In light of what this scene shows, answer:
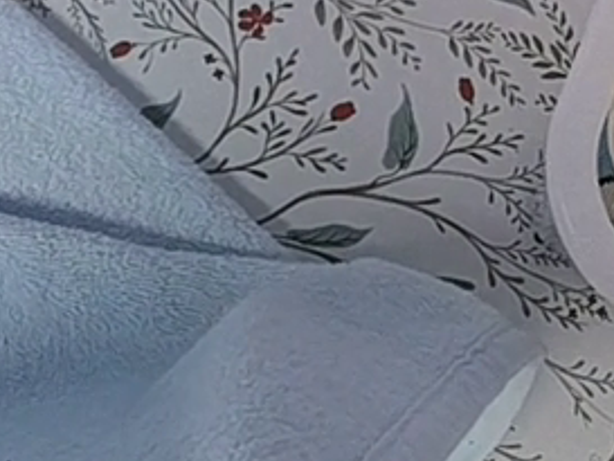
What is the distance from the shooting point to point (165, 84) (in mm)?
270

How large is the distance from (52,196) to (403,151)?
0.127 metres

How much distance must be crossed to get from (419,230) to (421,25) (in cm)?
8.0

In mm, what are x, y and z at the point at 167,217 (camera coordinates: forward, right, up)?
(259, -47, 4)

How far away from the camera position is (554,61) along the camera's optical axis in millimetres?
296

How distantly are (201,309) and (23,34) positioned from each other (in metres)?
0.116

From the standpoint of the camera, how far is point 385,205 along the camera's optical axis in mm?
277

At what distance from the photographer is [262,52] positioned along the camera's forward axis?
0.277 metres

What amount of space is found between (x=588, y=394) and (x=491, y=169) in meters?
0.095

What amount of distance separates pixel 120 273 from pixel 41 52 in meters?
0.083

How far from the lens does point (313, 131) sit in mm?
276

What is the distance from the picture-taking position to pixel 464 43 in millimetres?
290

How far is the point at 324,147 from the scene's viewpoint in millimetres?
276

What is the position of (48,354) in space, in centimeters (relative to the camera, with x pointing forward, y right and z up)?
(24.5, -8.6, -4.2)

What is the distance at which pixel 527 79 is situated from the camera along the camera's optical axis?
29.3 centimetres

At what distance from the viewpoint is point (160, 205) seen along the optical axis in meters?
0.259

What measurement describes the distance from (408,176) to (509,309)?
0.205ft

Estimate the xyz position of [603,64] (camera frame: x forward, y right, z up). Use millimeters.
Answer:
(185, 77, 42)
